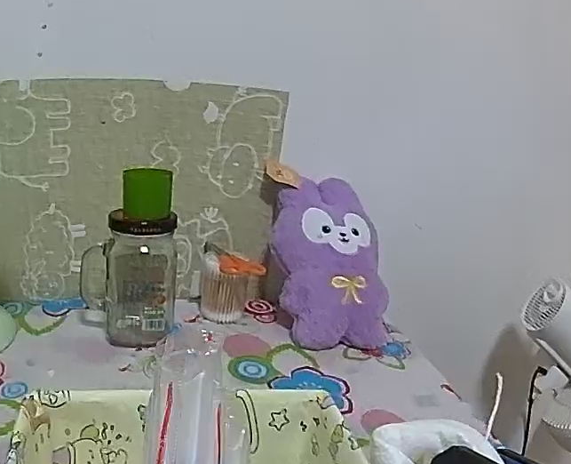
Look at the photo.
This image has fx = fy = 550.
- Could you estimate how far pixel (x=317, y=314) is from the camera? Use centimetres.
- 63 cm
- Is pixel (x=26, y=322) farther from the camera than pixel (x=99, y=384)?
- yes
- How far from the camera would you say pixel (x=535, y=239) is? Use centimetres.
- 90 cm
- Distance of pixel (x=457, y=333) from the lens? Use centimetres.
- 90 cm
